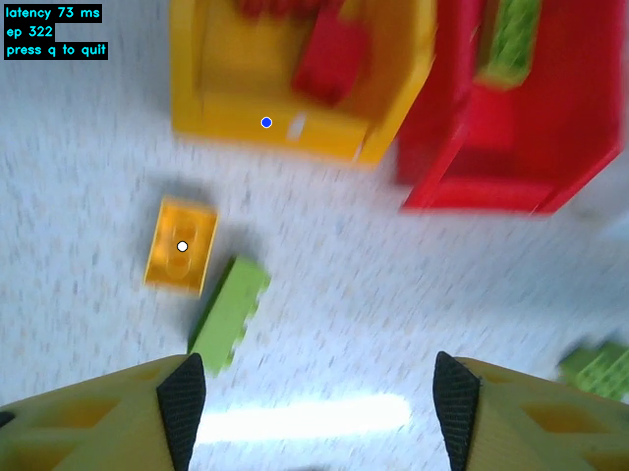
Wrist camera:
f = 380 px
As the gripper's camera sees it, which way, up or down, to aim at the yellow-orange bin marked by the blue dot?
up
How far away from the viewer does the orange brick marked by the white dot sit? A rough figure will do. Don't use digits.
twenty-one centimetres
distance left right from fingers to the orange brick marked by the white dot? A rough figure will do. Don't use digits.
eight centimetres to the left
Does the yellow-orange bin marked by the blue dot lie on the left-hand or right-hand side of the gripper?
left
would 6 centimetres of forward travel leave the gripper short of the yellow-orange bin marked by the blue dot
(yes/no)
yes
